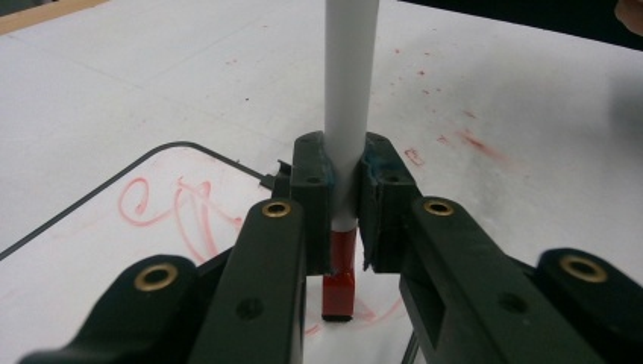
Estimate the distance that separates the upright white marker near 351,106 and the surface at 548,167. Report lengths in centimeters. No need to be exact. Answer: approximately 18 cm
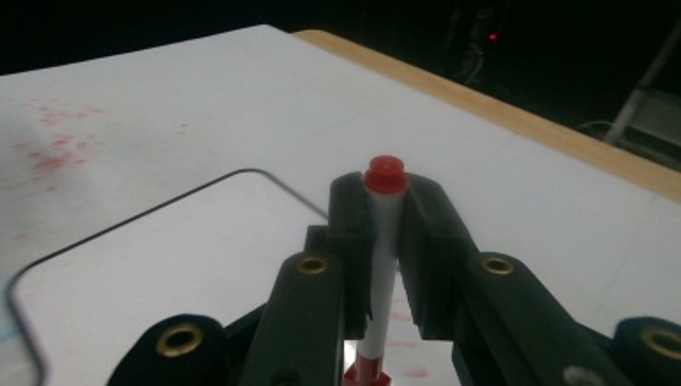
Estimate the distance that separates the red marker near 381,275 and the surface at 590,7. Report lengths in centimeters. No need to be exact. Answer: approximately 173 cm
